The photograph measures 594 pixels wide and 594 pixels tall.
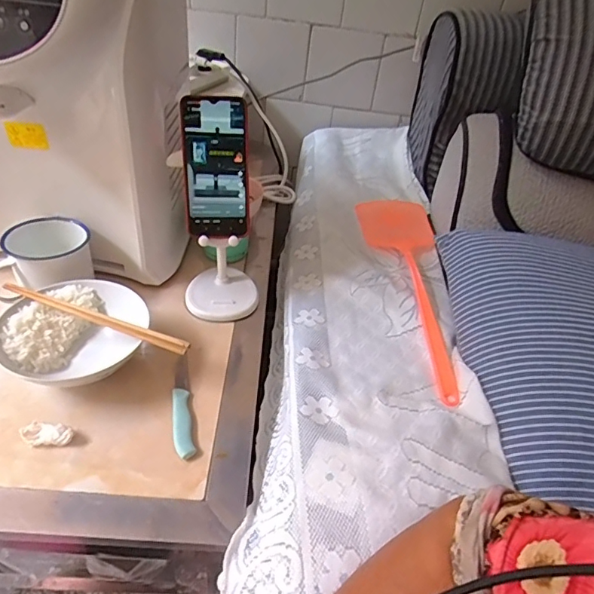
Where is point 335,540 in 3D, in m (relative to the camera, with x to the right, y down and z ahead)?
(0.032, 0.200, 0.381)

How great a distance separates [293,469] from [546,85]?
57.1 cm

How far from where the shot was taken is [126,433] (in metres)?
0.473

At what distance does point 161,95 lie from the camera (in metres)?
0.557

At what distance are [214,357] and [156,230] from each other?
194 mm

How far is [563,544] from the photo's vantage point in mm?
269

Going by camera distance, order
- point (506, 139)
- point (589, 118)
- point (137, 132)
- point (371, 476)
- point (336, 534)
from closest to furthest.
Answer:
point (336, 534), point (371, 476), point (137, 132), point (589, 118), point (506, 139)

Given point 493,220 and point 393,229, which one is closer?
point 493,220

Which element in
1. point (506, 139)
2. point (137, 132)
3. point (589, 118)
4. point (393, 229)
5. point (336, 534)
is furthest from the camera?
point (393, 229)

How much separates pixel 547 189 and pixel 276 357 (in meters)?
0.474

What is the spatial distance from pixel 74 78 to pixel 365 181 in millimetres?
571

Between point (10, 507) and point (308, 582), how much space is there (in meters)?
0.267

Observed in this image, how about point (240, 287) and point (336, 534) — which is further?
point (240, 287)

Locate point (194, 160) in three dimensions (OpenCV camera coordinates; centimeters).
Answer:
(-11.9, -15.9, 54.1)

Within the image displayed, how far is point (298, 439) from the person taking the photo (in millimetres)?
452

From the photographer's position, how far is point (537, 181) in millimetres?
691

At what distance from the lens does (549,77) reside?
1.969ft

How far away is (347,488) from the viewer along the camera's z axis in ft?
1.355

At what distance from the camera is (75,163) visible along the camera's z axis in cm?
55.2

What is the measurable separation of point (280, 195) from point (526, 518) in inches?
27.39

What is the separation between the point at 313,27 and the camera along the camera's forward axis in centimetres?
90.6

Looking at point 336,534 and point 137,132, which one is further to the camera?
point 137,132

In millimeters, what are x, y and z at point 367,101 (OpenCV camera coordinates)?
(150, -416, 986)
